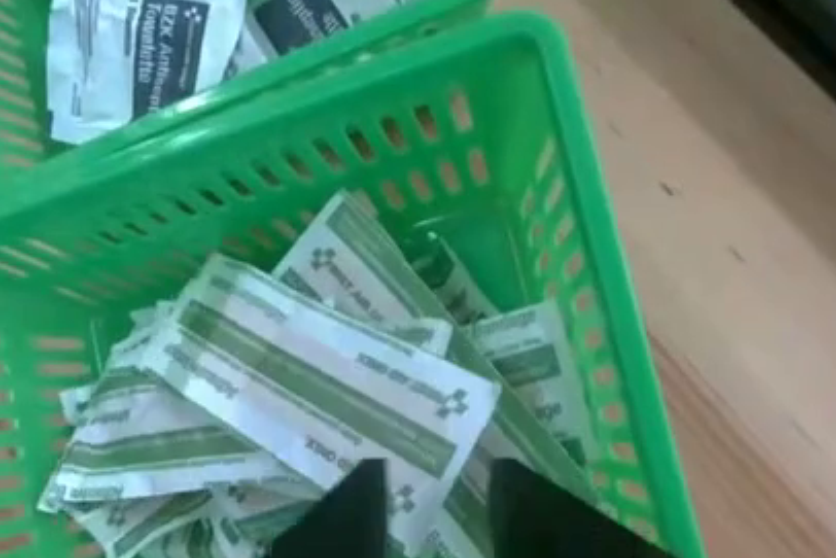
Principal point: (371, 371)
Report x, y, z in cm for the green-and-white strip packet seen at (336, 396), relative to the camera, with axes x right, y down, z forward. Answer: (-0.9, 0.6, 13.0)
